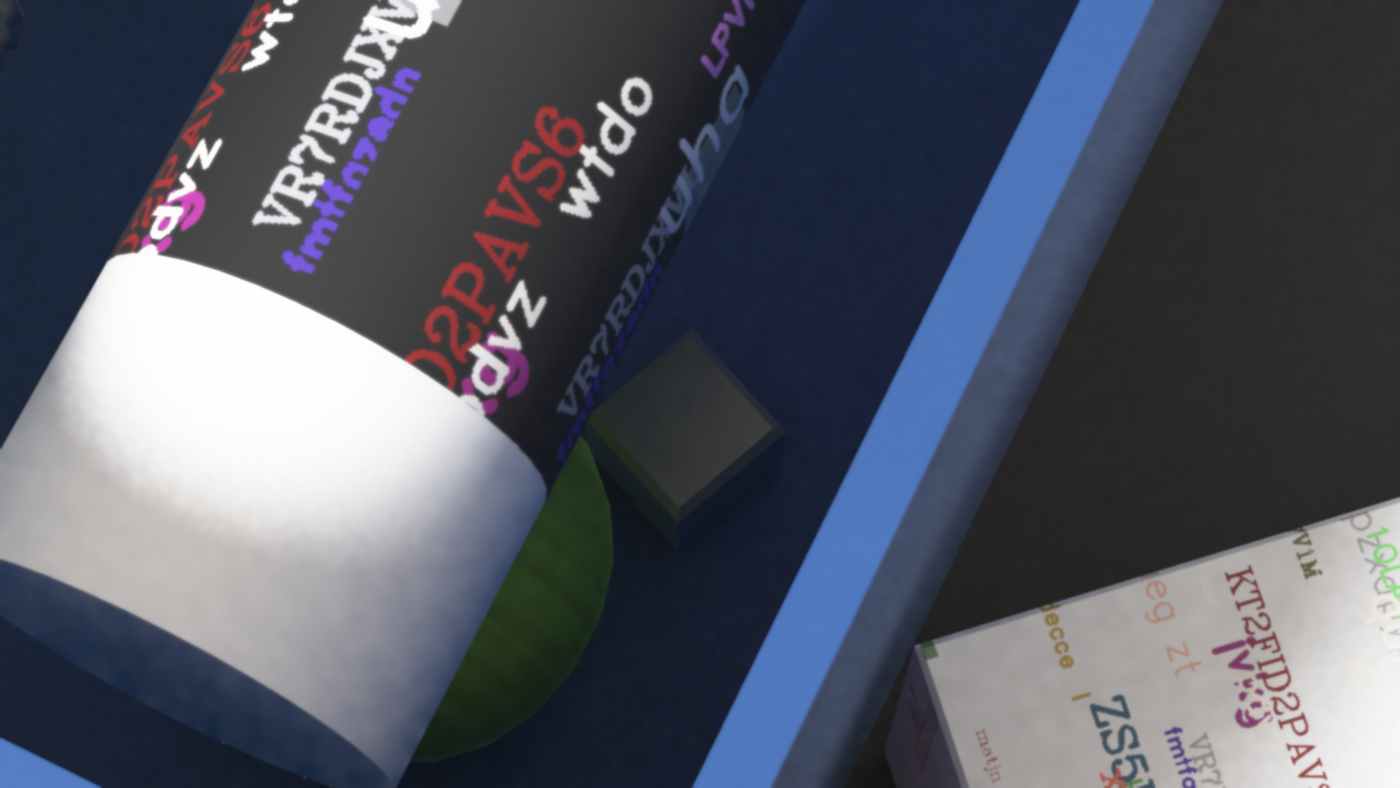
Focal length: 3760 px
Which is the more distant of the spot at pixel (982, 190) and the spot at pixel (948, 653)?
the spot at pixel (982, 190)
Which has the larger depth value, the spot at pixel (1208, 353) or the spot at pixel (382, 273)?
the spot at pixel (1208, 353)
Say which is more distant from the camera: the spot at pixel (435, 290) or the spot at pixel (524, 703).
the spot at pixel (524, 703)
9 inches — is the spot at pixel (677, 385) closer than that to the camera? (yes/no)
no
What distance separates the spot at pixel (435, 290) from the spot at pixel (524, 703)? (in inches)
roughly 3.5 inches
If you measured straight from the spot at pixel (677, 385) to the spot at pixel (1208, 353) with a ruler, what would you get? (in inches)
roughly 3.3 inches
